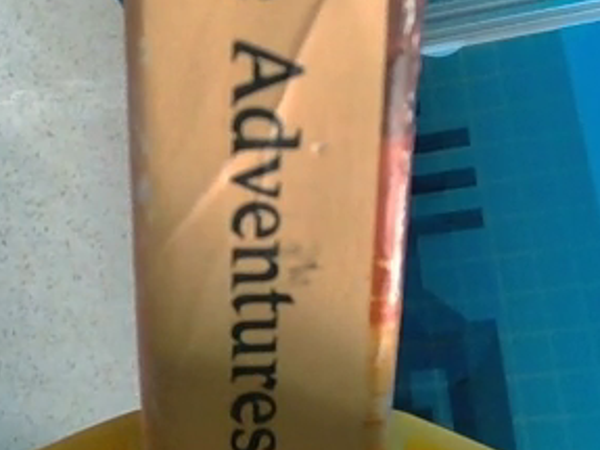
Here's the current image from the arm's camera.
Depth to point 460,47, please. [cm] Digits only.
86.0
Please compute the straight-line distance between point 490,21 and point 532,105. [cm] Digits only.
9.7
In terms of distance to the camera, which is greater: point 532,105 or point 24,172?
point 532,105
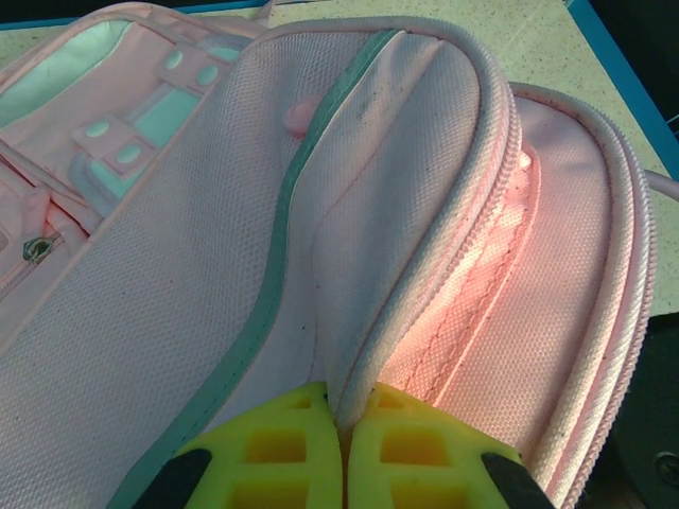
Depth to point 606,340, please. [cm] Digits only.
9.3
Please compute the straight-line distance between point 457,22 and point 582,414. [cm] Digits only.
52.8
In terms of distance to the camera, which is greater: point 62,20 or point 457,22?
point 457,22
